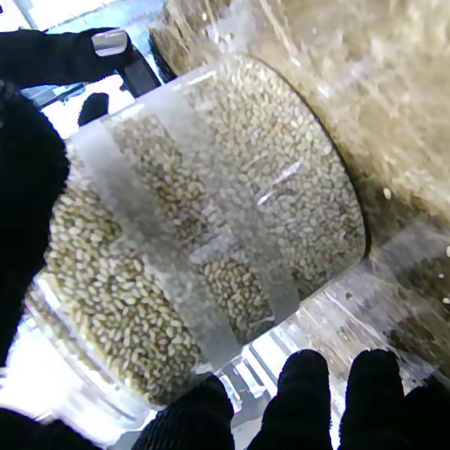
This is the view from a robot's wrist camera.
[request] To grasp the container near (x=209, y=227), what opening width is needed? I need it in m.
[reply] 0.081 m
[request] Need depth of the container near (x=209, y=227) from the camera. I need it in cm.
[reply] 10.3 cm
